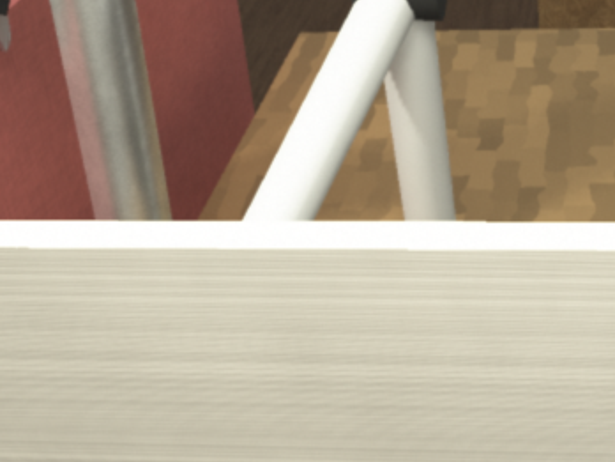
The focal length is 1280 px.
In this photo, of the point at (110, 131) and the point at (260, 213), the more distant one is the point at (110, 131).
The point at (108, 218) appears at a camera distance of 1.21 m.
The depth of the point at (391, 46) is 1.00 m.
Relative to the camera, the point at (455, 103) sits at a depth of 2.05 m.
From the viewpoint of this photo, the point at (68, 211) is 1.66 m away.
From the viewpoint of this photo, the point at (265, 138) is 2.01 m away.
